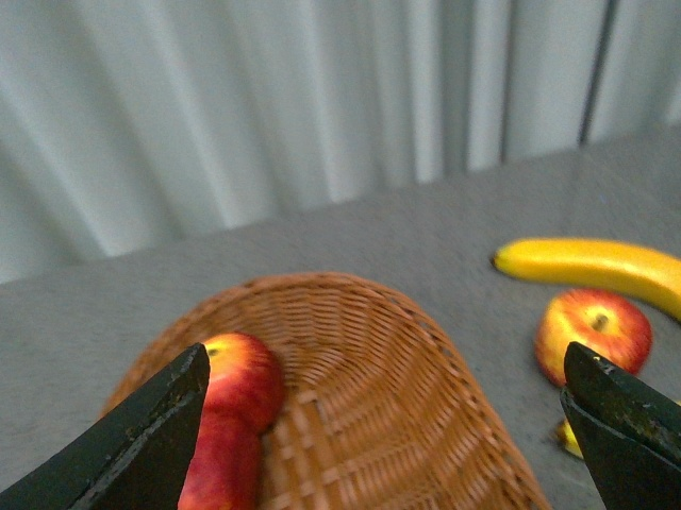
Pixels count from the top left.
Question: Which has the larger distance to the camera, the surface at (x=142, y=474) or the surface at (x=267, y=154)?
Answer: The surface at (x=267, y=154).

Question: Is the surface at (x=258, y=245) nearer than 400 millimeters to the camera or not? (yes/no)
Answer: No.

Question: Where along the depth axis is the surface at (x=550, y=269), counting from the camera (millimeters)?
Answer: 382 millimeters.

